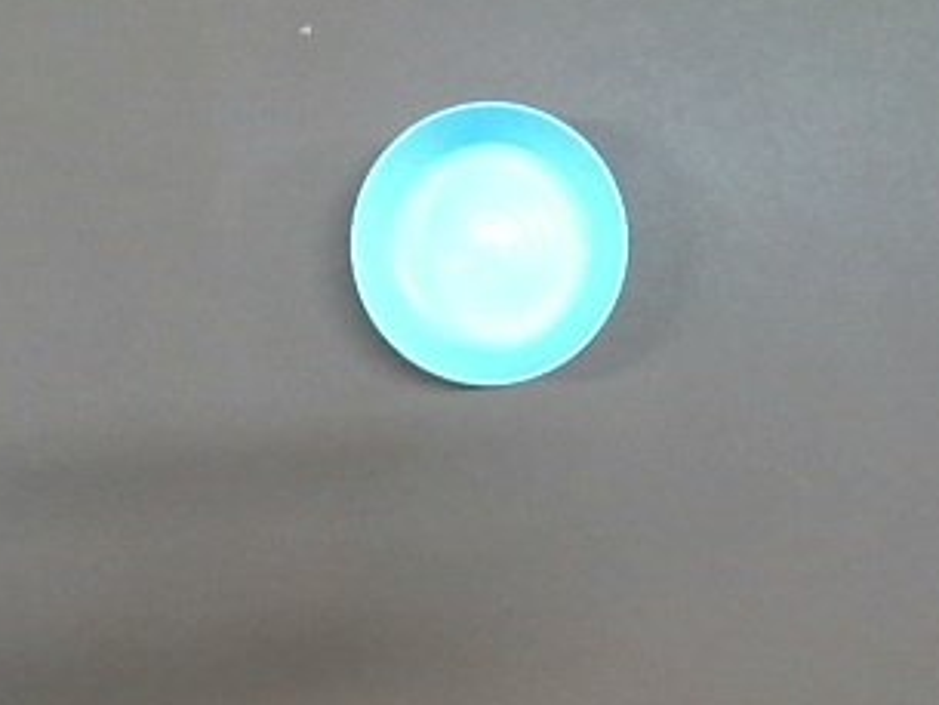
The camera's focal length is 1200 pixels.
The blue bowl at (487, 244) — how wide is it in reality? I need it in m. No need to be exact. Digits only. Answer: 0.12
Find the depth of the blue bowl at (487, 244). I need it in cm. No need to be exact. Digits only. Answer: 55
